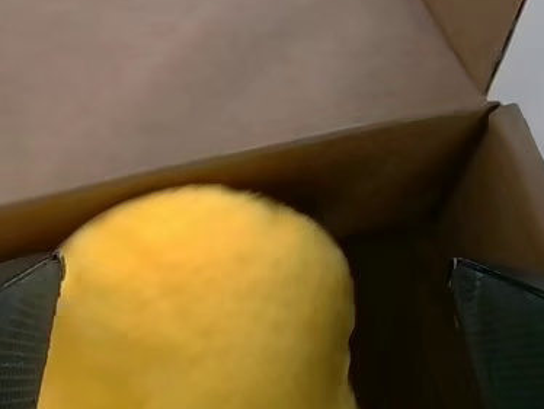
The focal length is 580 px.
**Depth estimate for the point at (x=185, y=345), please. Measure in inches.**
Approx. 4 in.

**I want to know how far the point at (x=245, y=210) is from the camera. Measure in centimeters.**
Approx. 10 cm.

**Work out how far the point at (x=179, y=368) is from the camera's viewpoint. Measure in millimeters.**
Approx. 92 mm.

